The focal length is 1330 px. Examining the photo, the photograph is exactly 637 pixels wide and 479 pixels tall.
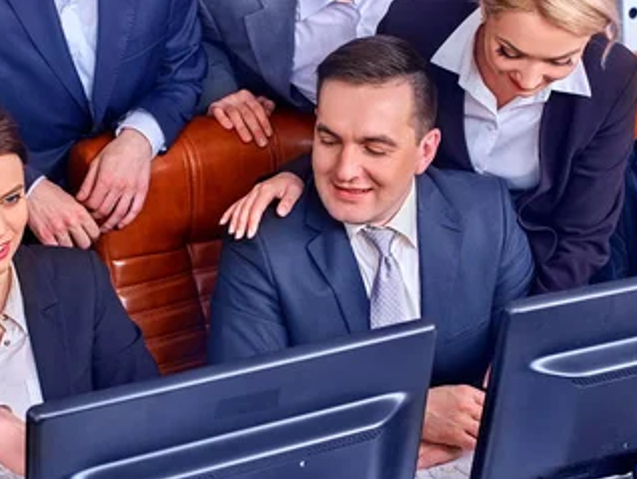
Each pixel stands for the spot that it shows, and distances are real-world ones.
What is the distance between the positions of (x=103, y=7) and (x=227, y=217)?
0.66 meters

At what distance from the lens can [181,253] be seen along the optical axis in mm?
2629

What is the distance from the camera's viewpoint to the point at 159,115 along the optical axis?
2600 millimetres

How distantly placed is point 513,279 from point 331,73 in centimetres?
50

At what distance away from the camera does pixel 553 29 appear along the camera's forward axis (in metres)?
2.17

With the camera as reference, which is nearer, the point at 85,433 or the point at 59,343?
the point at 85,433

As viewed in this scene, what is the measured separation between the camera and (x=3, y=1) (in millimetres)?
2571

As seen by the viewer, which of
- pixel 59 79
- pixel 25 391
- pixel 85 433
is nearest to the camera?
pixel 85 433

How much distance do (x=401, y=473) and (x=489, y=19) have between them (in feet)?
3.35

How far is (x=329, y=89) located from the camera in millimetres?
2215

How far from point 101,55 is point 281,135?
0.40m

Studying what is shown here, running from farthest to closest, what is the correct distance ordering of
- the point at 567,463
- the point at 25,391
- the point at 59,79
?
the point at 59,79 > the point at 25,391 > the point at 567,463

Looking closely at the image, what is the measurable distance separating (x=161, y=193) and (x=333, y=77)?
0.49 metres

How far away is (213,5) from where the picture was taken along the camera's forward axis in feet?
9.46

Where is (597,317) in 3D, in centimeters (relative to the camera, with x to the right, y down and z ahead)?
(32, 9, 152)

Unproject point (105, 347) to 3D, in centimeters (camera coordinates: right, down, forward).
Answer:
(-36, 18, 222)

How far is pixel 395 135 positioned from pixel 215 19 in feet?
2.74

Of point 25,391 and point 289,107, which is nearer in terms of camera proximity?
point 25,391

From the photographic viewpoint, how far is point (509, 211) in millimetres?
2378

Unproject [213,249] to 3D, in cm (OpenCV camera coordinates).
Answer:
(-21, 2, 266)

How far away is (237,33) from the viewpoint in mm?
2854

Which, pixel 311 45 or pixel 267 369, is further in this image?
pixel 311 45

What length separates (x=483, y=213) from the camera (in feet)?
7.69
